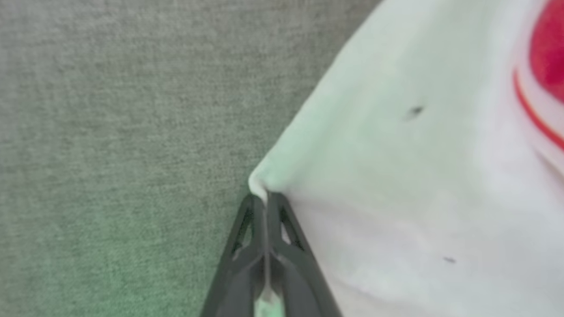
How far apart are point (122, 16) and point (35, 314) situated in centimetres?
9.2

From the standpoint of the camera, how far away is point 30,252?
89 mm

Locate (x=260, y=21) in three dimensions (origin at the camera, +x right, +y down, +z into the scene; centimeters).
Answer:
(-0.6, -3.5, 8.1)

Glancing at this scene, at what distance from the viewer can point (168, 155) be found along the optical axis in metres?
0.09

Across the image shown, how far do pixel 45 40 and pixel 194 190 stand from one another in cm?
5.6

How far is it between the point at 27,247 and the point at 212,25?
0.08m

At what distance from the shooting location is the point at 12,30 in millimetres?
79

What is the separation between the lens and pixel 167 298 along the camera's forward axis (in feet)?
0.30

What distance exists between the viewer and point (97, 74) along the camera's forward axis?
0.08 metres

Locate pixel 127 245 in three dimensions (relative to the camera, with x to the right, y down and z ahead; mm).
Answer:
(-44, 25, 90)

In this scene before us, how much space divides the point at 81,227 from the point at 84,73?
0.142ft

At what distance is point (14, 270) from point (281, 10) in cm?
10.8

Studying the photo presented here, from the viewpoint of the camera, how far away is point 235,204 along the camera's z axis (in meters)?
0.09

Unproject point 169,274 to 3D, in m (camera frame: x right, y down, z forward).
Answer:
(-0.033, 0.034, 0.092)

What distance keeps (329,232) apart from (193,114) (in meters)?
0.05

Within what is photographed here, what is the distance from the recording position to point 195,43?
0.08 metres

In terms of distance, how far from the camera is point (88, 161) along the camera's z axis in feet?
0.28

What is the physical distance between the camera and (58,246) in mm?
89
